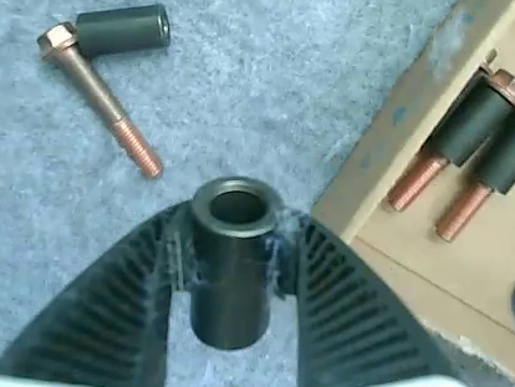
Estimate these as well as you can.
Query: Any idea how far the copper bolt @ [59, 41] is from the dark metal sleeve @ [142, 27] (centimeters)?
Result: 3.4 centimeters
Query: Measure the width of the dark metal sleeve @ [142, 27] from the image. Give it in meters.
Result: 0.017 meters
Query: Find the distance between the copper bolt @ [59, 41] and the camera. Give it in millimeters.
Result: 223 millimeters
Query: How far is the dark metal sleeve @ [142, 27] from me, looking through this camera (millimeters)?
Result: 222 millimeters
